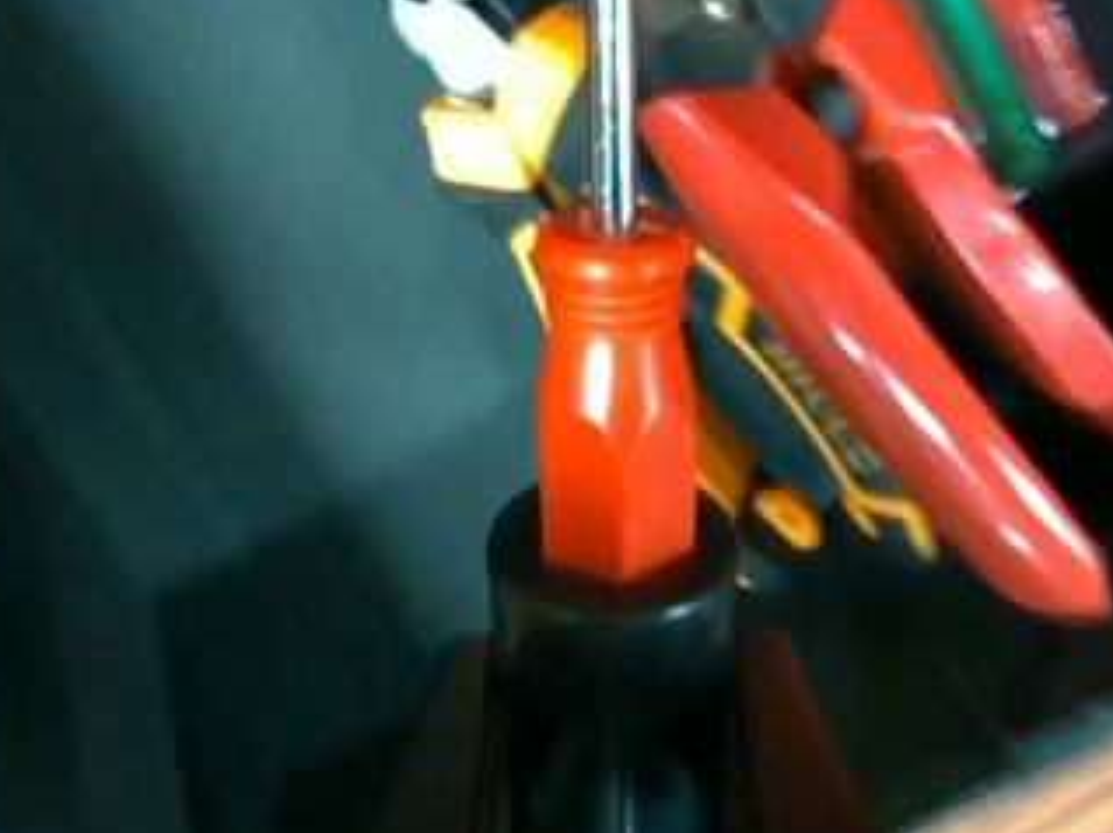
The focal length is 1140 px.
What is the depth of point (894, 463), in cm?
16.3
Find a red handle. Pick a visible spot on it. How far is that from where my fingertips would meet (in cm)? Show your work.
Where the fingertips would meet: pixel (615, 685), depth ~ 9.5 cm
Red handle: pixel (750, 159), depth ~ 14.7 cm
Forward = object depth - fingertip depth = 14.7 - 9.5 = 5.2 cm
Right of the fingertips ~ 1.7 cm
Down from the fingertips ~ -5.0 cm
Total distance = sqrt(forward**2 + right**2 + down**2) = sqrt(5.2**2 + 1.7**2 + (-5.0)**2) = 7.4 cm
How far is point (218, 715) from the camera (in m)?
0.199
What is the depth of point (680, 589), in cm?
7.7
